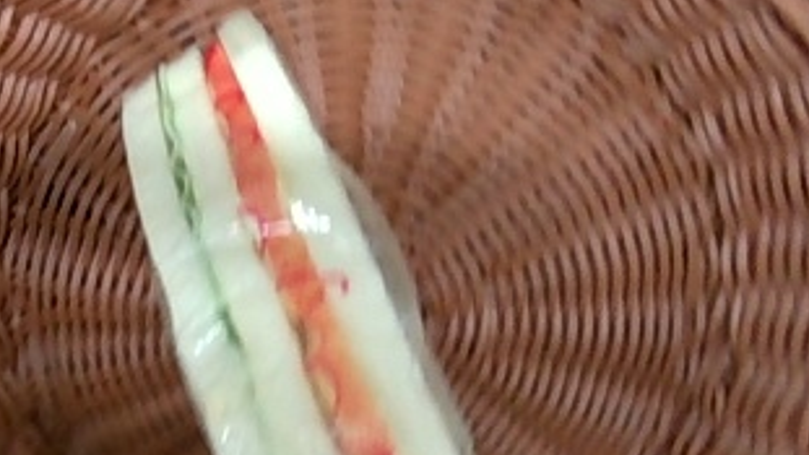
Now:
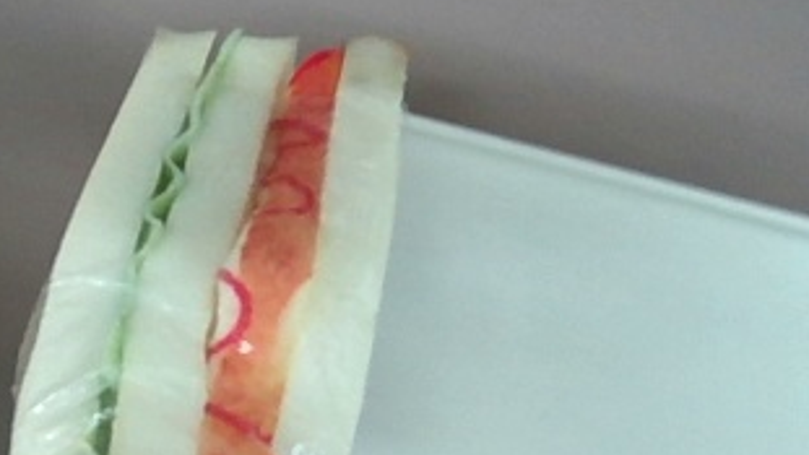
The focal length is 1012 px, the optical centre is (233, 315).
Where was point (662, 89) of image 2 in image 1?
out of view
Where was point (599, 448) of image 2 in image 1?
out of view
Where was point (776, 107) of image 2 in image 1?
out of view
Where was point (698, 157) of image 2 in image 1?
out of view
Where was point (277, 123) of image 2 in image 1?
out of view
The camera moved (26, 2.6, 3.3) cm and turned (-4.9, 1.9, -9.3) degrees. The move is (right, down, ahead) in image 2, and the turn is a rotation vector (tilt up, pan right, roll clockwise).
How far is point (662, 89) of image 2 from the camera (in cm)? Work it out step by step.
Match in image 1: out of view, so can't triangulate
Estimated depth ≈ 26.2 cm
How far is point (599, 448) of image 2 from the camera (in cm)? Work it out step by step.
Match in image 1: out of view, so can't triangulate
Estimated depth ≈ 30.0 cm
